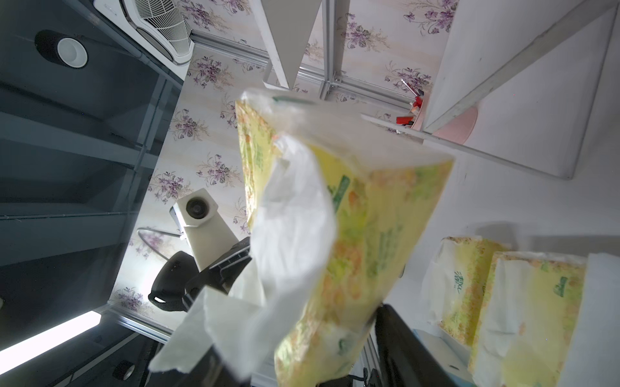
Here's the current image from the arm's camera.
the surface at (389, 26) camera distance: 541 mm
the surface at (202, 211) camera distance: 232 mm
the surface at (365, 41) camera distance: 606 mm
